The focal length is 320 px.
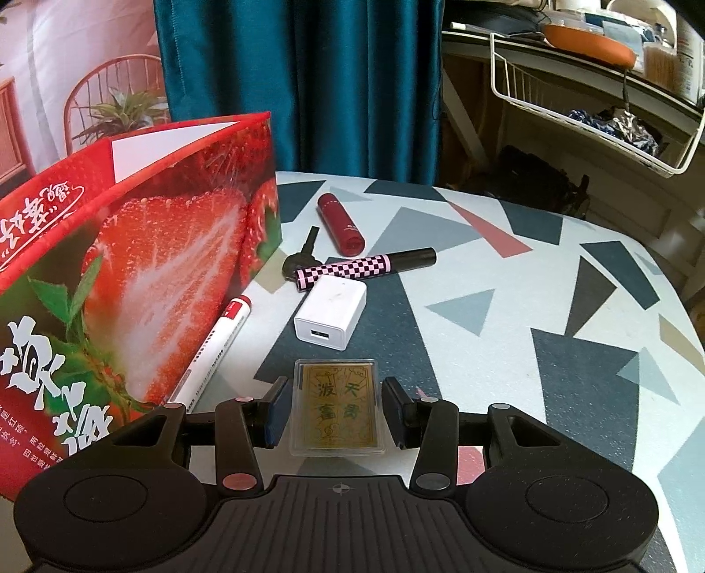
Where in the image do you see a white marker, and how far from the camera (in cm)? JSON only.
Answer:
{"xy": [216, 348], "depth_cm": 21.4}

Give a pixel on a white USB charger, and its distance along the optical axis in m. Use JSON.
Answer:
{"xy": [331, 313], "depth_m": 0.221}

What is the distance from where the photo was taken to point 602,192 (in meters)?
0.733

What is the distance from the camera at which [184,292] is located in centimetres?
19.2

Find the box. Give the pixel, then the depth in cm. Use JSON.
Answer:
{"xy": [132, 273], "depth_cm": 14.4}

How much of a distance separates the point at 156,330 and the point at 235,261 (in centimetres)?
9.8

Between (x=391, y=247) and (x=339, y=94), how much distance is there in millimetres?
295

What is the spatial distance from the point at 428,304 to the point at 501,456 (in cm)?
20.6

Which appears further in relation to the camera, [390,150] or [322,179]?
[390,150]

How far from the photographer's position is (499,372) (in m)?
0.207

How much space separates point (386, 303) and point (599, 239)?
37.5cm

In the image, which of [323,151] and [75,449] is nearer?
[75,449]

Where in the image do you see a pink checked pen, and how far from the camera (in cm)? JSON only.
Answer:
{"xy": [366, 267], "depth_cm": 27.8}

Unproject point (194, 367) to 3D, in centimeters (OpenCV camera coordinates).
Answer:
(-9.4, 4.0, 19.8)

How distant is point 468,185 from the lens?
810 mm

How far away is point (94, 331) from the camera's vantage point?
0.122m

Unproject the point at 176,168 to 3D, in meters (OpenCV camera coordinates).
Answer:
(-0.093, -0.079, 0.160)

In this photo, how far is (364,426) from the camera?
0.122m

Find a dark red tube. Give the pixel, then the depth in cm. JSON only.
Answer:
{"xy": [340, 224], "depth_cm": 32.2}

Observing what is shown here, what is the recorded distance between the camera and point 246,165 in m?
0.237

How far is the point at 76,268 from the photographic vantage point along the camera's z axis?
0.108m

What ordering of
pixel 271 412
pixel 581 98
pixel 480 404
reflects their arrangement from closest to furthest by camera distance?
pixel 271 412 < pixel 480 404 < pixel 581 98

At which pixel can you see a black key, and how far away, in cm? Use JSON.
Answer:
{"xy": [300, 258], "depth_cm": 30.0}
